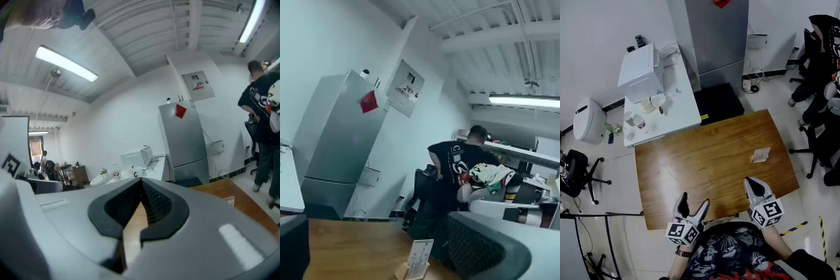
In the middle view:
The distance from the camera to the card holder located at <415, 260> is forty-two centimetres.
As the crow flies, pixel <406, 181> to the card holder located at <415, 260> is one hundred ninety-two centimetres.
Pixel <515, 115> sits three hundred thirty-nine centimetres from the camera.
